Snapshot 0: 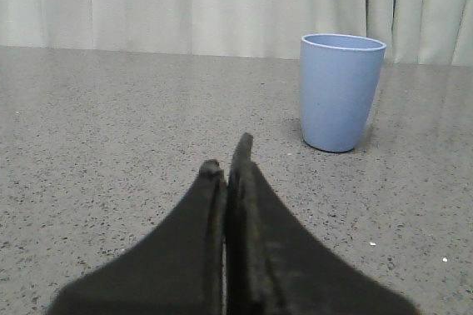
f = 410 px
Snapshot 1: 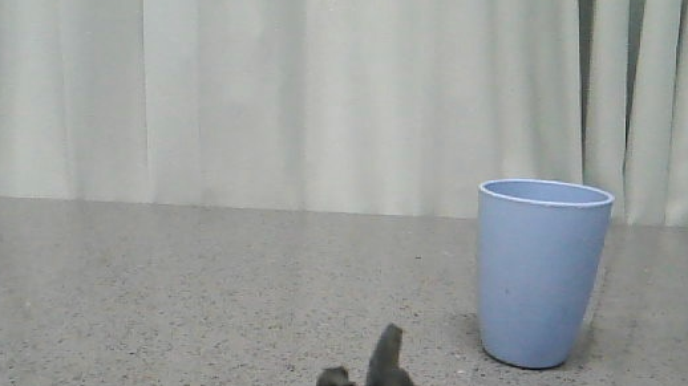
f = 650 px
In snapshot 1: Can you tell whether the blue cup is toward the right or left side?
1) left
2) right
2
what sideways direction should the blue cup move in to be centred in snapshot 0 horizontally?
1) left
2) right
1
